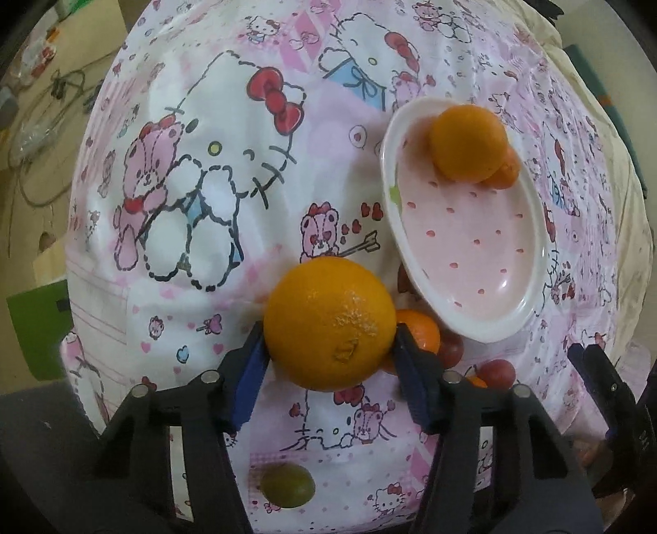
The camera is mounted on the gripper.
> In terms of distance to the camera, which is greater: the smaller mandarin seen at (423, 328) or the Hello Kitty bedspread seen at (197, 173)?
The smaller mandarin.
> In terms of distance to the camera, which is greater: the small mandarin seen at (508, 173) or pixel (390, 459)?
The small mandarin seen at (508, 173).
> In terms of distance to the camera, which is greater: the pink plate seen at (530, 229) or the large orange seen at (330, 323)?
The pink plate.
> In terms of distance to the camera, which is greater: pixel (187, 265) or pixel (299, 138)?
Pixel (299, 138).
> In terms of distance to the camera, which is greater: pixel (320, 321) or pixel (441, 184)?
Pixel (441, 184).
> Tell me how far into the scene pixel (419, 258) sits, measured from the camera. Answer in centimetres. Roughly is fine. Spell it out.
Sixteen centimetres.
> In this picture, how far from the camera is pixel (403, 214) (centimetres)? Roughly is fine. Spell it out.
Sixteen centimetres.
> how far between the smaller mandarin seen at (423, 328) and the Hello Kitty bedspread seen at (197, 173)
Answer in centimetres. Roughly is fine. Spell it out.
Fourteen centimetres.
